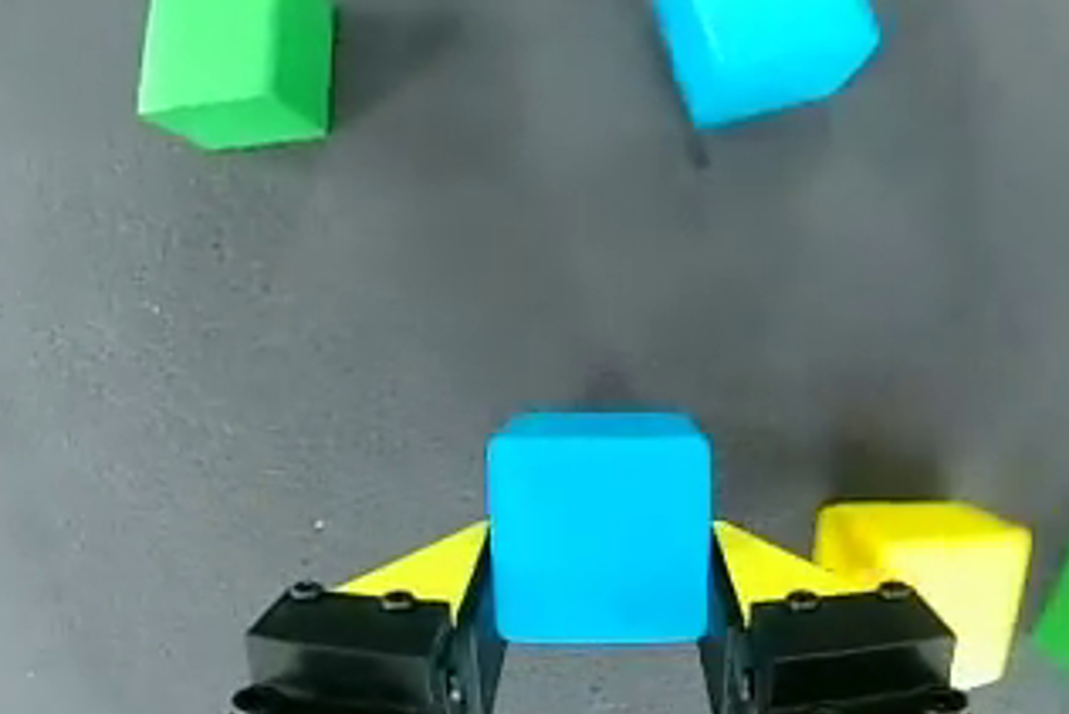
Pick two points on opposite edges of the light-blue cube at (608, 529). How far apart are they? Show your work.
Real span ≈ 2.8 cm
Opposite edges: (488, 529), (708, 529)
Apparent span = 708 - 488 = 220 px
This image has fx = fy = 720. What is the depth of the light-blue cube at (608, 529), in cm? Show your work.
Distance = focal length × real span / apparent span = 720 × 2.8 / 220 = 9.2 cm
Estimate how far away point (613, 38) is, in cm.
13.8
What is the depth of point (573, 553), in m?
0.088
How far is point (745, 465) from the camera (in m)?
0.133
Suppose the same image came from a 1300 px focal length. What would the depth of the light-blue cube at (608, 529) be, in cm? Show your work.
Distance = focal length × real span / apparent span = 1300 × 2.8 / 220 = 16.5 cm
